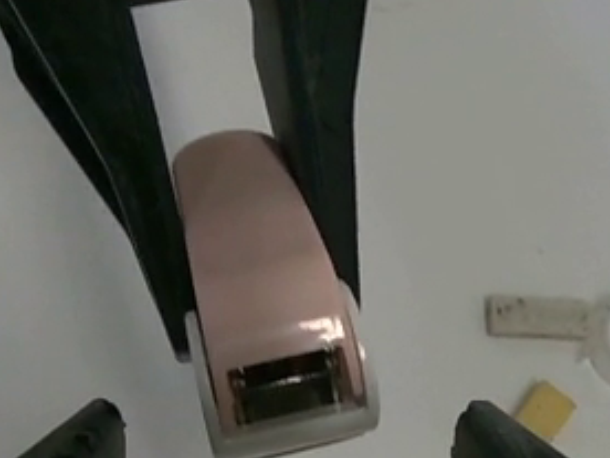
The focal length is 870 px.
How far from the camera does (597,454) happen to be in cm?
43.5

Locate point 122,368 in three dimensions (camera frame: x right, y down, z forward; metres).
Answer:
(-0.091, 0.069, 0.429)

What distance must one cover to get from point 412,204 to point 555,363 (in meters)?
0.12

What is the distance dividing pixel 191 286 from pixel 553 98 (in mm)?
420

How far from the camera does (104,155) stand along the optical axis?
0.14 m

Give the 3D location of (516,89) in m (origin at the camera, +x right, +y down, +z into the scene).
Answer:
(0.125, -0.082, 0.522)

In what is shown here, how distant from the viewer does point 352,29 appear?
140mm

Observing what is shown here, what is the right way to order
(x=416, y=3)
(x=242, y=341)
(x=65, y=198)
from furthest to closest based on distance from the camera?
(x=416, y=3) → (x=65, y=198) → (x=242, y=341)

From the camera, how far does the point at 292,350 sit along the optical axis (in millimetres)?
126

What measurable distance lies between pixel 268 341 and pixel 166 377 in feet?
1.03

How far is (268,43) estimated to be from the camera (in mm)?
159

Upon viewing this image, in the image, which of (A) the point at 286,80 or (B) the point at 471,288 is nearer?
(A) the point at 286,80

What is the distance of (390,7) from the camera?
1.765 ft

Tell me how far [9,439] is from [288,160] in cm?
30.5

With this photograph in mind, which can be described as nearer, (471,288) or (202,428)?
(202,428)

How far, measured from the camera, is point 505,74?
52.6 cm

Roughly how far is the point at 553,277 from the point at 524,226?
3.3 cm

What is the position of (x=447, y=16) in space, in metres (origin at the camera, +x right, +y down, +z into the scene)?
(0.087, -0.129, 0.540)

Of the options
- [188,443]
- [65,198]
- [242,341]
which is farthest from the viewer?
[65,198]

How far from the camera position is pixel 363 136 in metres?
0.50

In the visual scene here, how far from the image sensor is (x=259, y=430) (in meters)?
0.13

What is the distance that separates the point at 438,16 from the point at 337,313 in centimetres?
43.9

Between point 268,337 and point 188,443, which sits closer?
point 268,337
